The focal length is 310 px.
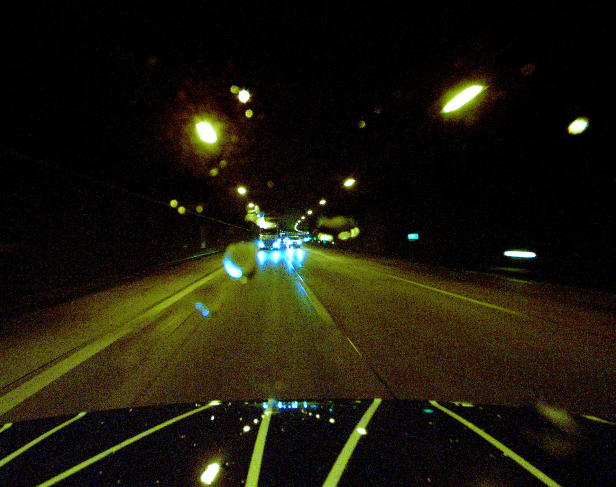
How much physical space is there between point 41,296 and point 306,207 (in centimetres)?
2922

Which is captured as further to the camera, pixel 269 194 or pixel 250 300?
pixel 269 194

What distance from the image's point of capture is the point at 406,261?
21.1 metres

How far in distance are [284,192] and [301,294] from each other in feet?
63.4

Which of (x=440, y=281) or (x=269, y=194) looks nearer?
(x=440, y=281)

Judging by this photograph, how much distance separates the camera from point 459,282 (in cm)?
1188

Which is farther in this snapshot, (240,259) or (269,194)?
(269,194)

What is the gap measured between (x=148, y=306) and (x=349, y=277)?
8343mm

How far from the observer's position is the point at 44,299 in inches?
308

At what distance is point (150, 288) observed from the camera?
10.2 meters

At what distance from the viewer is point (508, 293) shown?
9713 millimetres

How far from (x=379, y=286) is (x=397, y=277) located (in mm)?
2964

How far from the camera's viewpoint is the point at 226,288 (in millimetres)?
10346

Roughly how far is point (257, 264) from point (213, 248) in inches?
577

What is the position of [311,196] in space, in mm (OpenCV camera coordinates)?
(235, -4570, 31099)

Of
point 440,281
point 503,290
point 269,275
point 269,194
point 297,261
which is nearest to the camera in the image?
point 503,290

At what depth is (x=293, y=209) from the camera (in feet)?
122

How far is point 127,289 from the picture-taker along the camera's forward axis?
33.8 ft

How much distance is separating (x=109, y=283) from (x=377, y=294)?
9445mm

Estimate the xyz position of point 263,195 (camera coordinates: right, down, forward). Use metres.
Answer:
(-4.21, -4.52, 29.10)

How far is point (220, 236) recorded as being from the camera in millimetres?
36782

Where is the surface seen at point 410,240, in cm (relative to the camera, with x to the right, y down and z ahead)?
(708, -24, 2318)

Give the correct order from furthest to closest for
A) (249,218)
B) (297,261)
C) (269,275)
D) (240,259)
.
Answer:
(249,218) > (240,259) > (297,261) > (269,275)
